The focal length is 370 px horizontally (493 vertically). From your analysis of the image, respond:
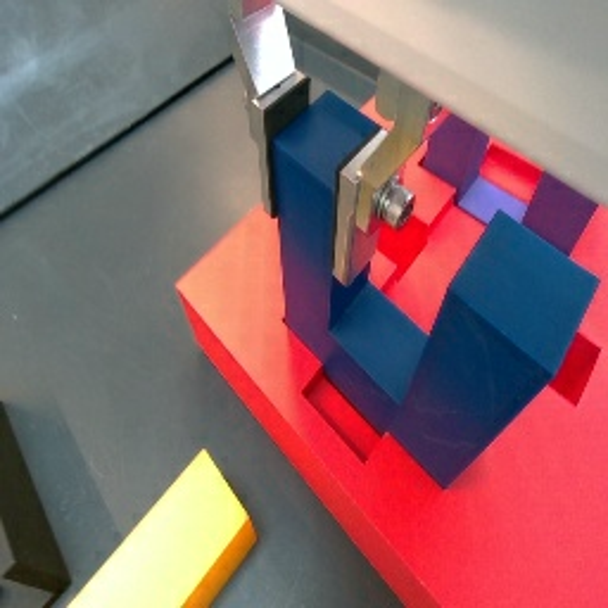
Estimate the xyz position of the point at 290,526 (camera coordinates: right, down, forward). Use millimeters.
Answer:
(-4, 95, 211)

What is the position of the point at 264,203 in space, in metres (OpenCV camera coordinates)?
(-0.014, -0.032, 0.155)

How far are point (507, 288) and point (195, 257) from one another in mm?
250

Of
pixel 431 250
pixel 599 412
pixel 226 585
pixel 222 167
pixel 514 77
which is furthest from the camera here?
pixel 222 167

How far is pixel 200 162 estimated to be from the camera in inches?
14.34

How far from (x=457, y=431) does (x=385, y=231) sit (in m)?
0.15

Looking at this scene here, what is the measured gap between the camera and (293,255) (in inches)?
6.50

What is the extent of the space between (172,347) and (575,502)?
0.24 meters

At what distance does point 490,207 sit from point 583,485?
143mm

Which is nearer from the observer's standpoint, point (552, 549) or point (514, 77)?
point (514, 77)

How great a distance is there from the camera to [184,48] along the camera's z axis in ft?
1.38

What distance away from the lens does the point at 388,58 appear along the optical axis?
76 mm

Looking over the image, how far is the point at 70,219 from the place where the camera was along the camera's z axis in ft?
1.11

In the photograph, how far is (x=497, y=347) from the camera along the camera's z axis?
0.10 meters

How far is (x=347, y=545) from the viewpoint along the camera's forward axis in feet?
0.67

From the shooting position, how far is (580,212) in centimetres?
20.3

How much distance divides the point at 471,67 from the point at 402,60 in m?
0.01

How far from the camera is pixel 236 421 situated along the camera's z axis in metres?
0.24

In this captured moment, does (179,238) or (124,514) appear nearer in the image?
(124,514)

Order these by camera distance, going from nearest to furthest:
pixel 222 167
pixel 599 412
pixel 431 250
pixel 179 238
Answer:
pixel 599 412 → pixel 431 250 → pixel 179 238 → pixel 222 167

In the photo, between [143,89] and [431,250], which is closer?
[431,250]

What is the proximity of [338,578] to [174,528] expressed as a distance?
0.09 meters

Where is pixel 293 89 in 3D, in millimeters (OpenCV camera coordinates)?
(-1, -58, 134)
